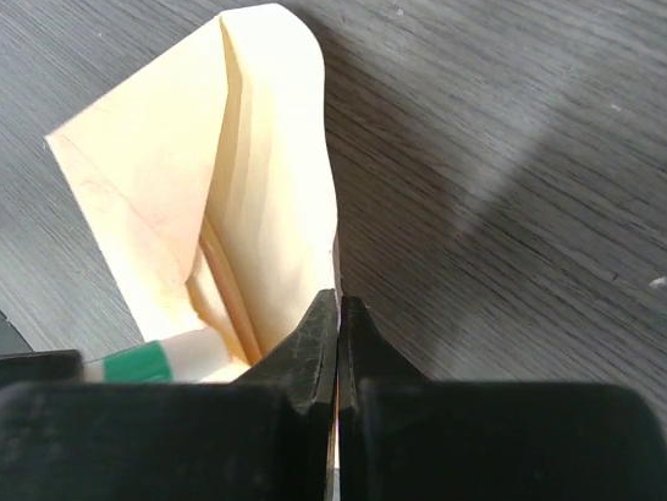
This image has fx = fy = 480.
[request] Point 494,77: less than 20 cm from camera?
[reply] yes
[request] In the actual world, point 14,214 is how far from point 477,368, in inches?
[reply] 11.7 in
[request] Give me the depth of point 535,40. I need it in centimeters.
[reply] Looks like 10.9 cm.
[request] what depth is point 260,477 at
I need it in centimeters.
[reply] It's about 3.8 cm away.
